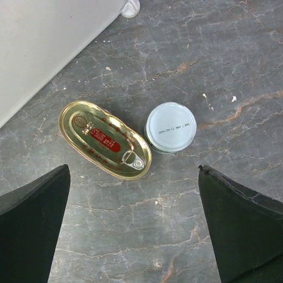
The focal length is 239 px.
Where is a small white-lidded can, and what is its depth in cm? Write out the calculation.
Pixel: (170, 127)
Edge pixels: (163, 152), (179, 103)
Span in the image = √((179 − 163)² + (152 − 103)²) = 52 px
Physical span ≈ 6.6 cm
Distance = focal length × physical span / span in the image = 239 × 6.6 / 52 = 30.3 cm
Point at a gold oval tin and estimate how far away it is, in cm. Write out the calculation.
Pixel: (104, 139)
Edge pixels: (61, 112), (148, 168)
Span in the image = √((148 − 61)² + (168 − 112)²) = 103 px
Physical span ≈ 14.6 cm
Distance = focal length × physical span / span in the image = 239 × 14.6 / 103 = 33.9 cm
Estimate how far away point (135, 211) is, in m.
0.372
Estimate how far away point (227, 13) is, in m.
0.387
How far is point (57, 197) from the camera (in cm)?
12.9
